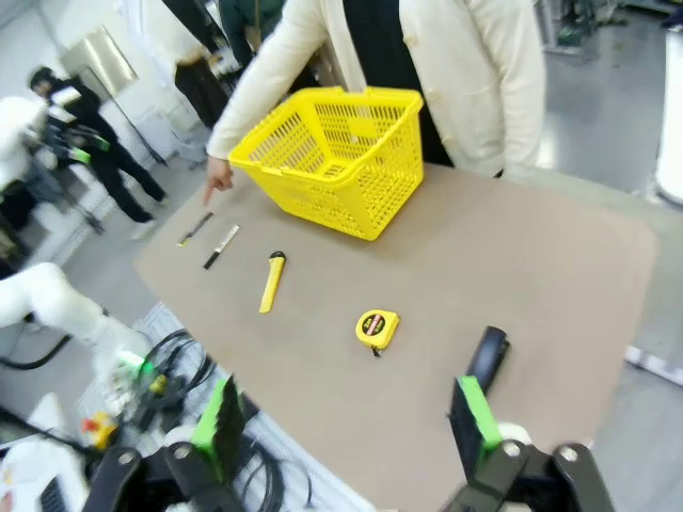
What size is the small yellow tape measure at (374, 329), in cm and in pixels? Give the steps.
Actual span ≈ 6.0 cm
Endpoints: (368, 346), (383, 311)
Apparent span = √((383 - 368)² + (346 - 311)²) = 38 px
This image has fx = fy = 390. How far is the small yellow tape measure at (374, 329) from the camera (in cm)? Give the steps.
Distance = focal length · actual span / apparent span = 390 · 6.0 / 38 = 61.6 cm
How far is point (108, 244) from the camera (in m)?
3.338
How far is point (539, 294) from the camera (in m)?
0.520
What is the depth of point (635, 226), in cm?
48.2
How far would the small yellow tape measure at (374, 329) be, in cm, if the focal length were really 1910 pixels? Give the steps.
Distance = focal length · actual span / apparent span = 1910 · 6.0 / 38 = 301.6 cm
